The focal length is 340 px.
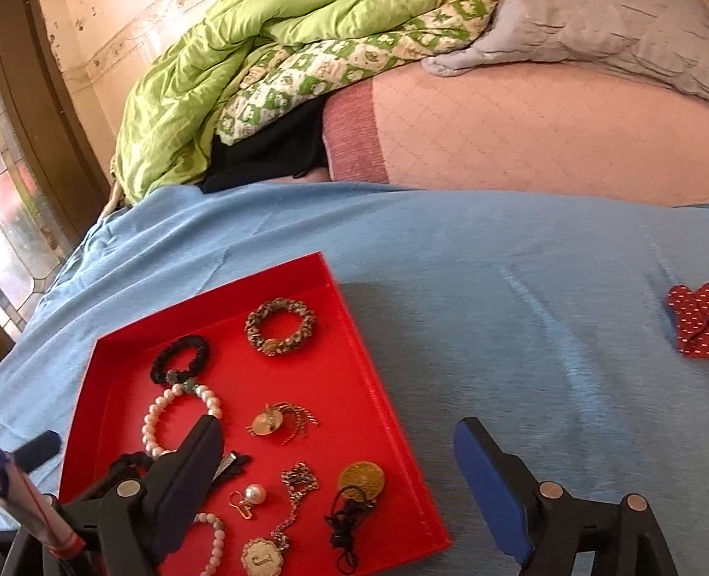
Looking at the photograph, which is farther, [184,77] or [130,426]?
[184,77]

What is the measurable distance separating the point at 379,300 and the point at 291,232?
171mm

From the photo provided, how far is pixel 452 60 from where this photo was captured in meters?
0.375

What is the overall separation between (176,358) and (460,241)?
29.0 centimetres

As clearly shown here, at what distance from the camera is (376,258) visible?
324 millimetres

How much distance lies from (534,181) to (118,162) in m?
0.798

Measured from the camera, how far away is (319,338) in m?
0.250

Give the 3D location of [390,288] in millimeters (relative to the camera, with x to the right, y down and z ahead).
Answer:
(31, 0, 286)

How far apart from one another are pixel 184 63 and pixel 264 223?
37.3 centimetres

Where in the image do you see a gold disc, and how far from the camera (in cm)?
(362,478), 15.5 cm

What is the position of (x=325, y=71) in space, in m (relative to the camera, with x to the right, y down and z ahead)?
(-0.039, -0.327, 0.423)

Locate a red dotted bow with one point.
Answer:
(707, 328)

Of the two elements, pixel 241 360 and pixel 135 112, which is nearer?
pixel 241 360

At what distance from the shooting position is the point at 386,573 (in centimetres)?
11.7

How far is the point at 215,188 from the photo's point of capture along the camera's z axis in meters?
0.538

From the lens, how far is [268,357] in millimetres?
243

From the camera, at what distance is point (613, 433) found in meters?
0.141

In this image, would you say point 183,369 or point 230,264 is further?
point 230,264

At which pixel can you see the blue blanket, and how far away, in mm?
(535, 289), 248 mm

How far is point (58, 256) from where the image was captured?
29.25 inches

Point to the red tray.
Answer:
(388, 426)

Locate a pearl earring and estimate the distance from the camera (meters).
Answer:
[252,495], 0.151 meters
